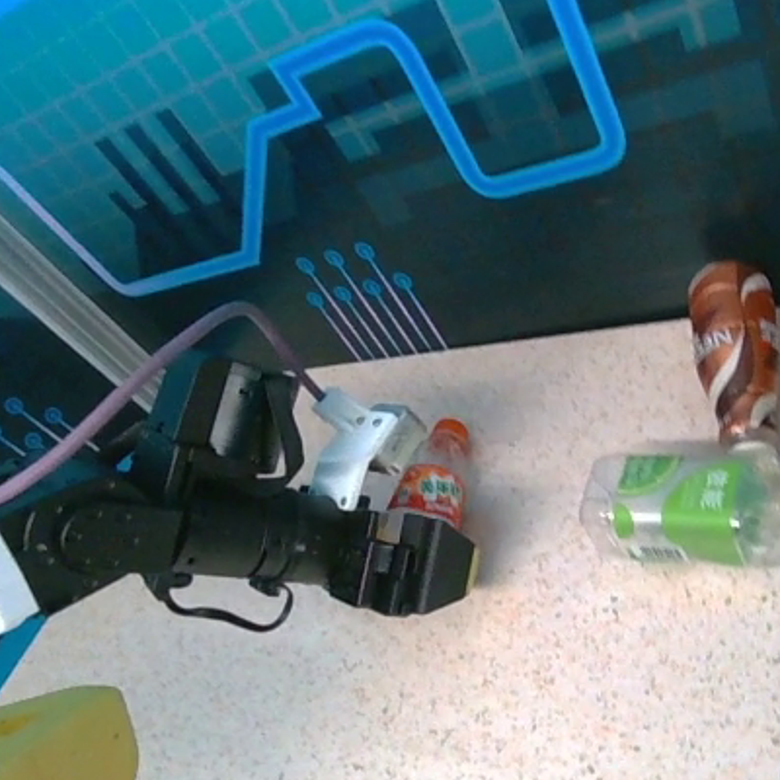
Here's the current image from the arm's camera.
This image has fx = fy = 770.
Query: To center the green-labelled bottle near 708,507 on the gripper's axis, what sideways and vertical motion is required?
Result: 0.117 meters to the right and 0.152 meters down
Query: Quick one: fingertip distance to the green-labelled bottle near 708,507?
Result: approx. 0.357 meters
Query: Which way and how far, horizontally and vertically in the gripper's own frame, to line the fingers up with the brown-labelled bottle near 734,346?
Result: 0.153 meters to the right and 0.093 meters down
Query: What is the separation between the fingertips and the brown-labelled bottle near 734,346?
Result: approx. 0.446 meters
